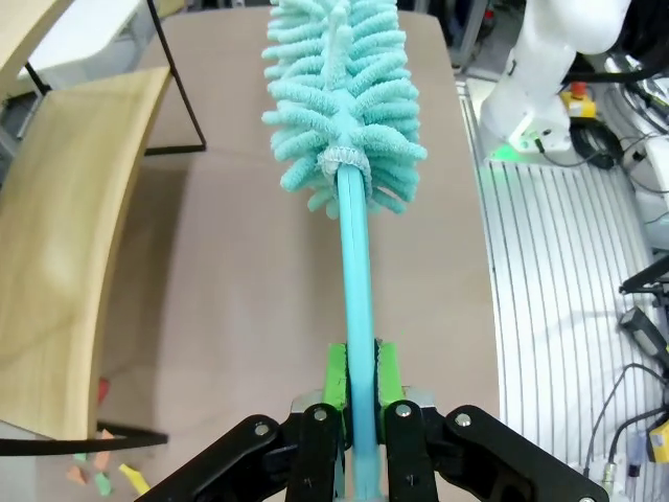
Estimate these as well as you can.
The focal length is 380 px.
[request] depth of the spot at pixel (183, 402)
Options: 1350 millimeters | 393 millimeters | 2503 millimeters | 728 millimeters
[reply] 393 millimeters
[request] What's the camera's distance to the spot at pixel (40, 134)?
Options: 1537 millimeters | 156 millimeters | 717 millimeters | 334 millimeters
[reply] 334 millimeters
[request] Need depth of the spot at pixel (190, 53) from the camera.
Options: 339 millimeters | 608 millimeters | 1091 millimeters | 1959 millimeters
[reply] 608 millimeters
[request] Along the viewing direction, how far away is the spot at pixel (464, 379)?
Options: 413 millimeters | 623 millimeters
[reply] 413 millimeters
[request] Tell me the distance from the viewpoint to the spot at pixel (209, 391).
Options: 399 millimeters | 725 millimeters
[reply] 399 millimeters
